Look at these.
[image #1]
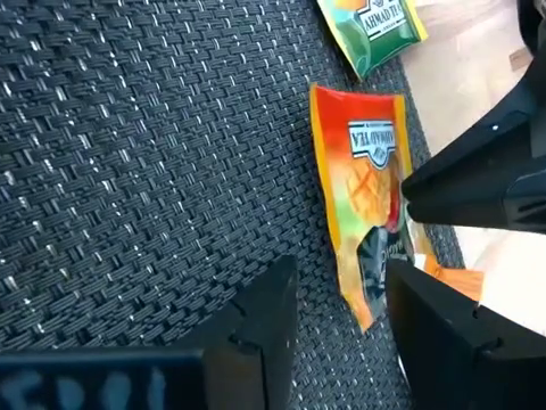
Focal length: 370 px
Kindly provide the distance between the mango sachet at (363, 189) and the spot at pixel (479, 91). 12.7 cm
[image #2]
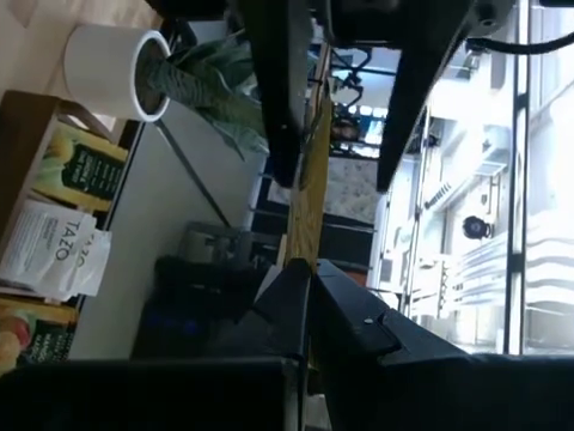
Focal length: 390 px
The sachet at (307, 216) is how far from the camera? 11.0 cm
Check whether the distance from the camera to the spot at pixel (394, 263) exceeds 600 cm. no
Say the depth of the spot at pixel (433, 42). 10.6 cm
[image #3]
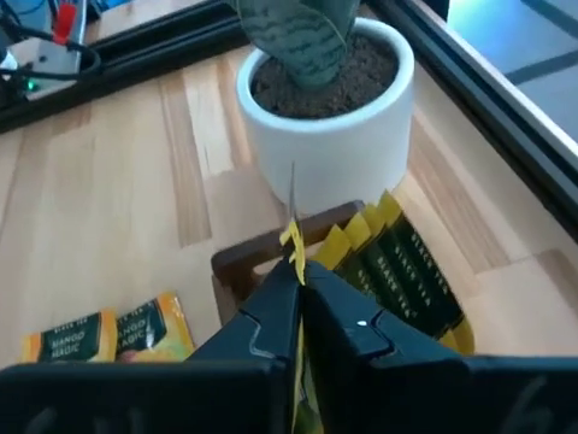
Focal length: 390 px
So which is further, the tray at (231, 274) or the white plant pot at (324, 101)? the white plant pot
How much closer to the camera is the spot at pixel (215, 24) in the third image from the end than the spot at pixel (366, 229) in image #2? 383.6 cm
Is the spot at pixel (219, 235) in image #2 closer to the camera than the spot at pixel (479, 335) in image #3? no
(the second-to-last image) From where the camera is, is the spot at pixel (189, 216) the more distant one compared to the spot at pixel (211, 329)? yes
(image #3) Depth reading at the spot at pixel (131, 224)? 26.9 cm
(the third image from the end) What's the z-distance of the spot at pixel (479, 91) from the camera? 19.8 cm
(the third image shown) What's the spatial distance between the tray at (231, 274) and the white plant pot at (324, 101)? 9.8 cm
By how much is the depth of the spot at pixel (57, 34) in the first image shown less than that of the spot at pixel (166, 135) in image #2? 245.9 cm
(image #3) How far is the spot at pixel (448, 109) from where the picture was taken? 27.6 cm
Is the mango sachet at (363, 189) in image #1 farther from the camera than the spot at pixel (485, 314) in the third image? no
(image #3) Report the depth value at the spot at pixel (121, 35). 38.9 cm
